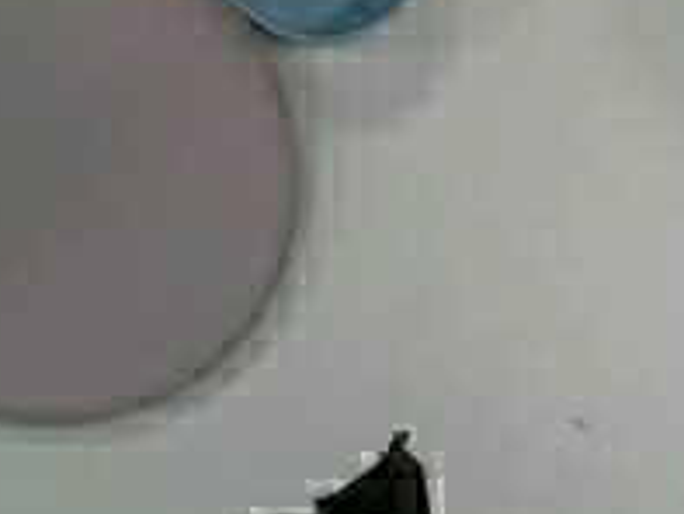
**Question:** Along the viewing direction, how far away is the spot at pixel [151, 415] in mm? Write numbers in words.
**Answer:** five hundred twenty-nine millimetres

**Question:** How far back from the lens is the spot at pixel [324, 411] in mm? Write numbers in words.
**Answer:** five hundred twenty-seven millimetres

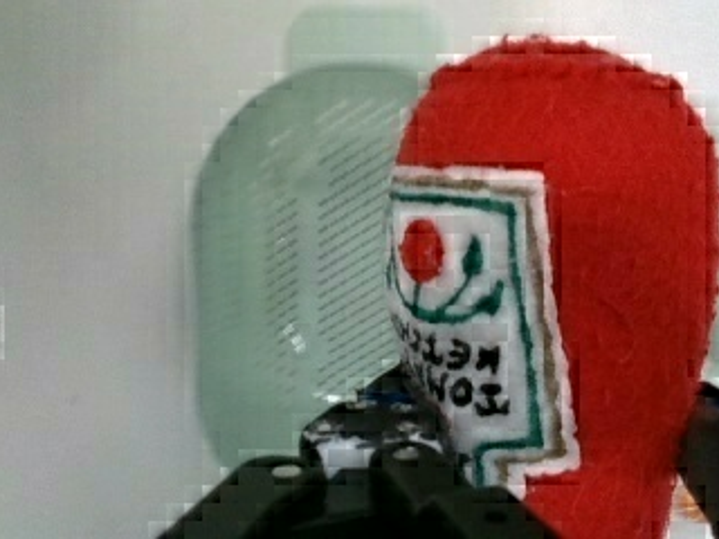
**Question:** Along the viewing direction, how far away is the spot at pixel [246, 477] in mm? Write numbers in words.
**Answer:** one hundred four millimetres

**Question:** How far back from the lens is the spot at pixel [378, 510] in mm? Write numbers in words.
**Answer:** one hundred three millimetres

